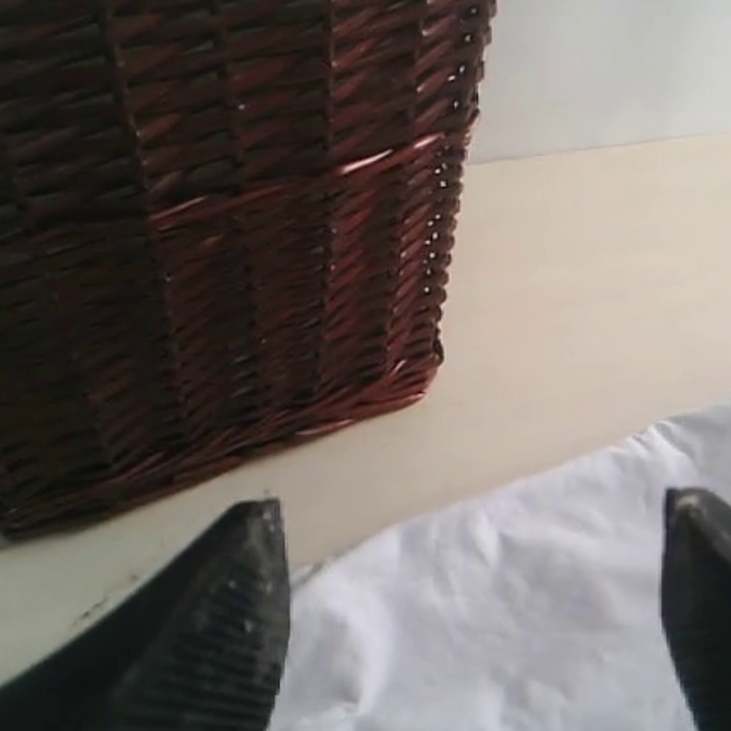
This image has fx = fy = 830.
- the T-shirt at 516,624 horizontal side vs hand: right
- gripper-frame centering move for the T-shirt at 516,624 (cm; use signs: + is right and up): (3, -23)
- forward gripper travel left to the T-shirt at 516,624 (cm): 27
